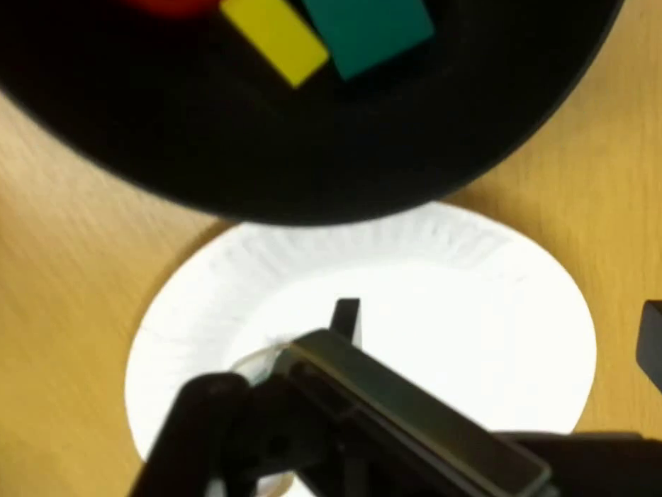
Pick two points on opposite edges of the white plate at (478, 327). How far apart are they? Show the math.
Real size ≈ 21.7 cm
Edge pixels: (134, 340), (589, 312)
Size in pixels = √((589 - 134)² + (340 - 312)²) = 456 px
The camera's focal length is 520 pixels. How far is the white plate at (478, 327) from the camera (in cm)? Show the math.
Depth = focal length × real size / size in pixels = 520 × 21.7 / 456 = 24.7 cm
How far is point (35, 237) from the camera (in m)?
0.21
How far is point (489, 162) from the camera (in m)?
0.16
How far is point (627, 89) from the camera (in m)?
0.22
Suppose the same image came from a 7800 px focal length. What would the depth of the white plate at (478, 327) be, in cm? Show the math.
Depth = focal length × real size / size in pixels = 7800 × 21.7 / 456 = 371.2 cm
